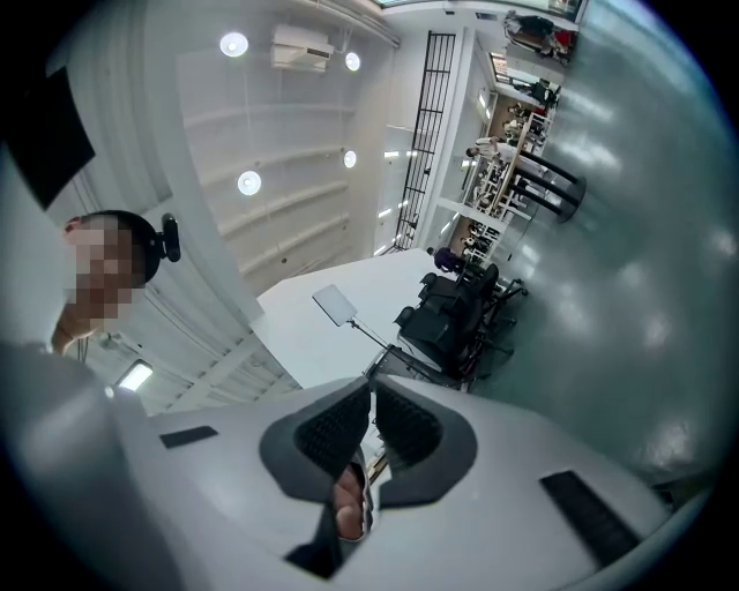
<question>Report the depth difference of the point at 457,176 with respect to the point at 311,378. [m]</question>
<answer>3.51m.</answer>
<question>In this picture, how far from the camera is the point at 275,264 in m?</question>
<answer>5.98m.</answer>
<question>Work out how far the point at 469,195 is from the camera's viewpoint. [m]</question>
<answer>5.38m.</answer>
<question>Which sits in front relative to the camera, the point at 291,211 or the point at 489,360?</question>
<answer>The point at 489,360.</answer>
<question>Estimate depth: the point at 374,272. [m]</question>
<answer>3.74m.</answer>
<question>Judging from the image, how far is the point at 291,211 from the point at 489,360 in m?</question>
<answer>6.62m.</answer>
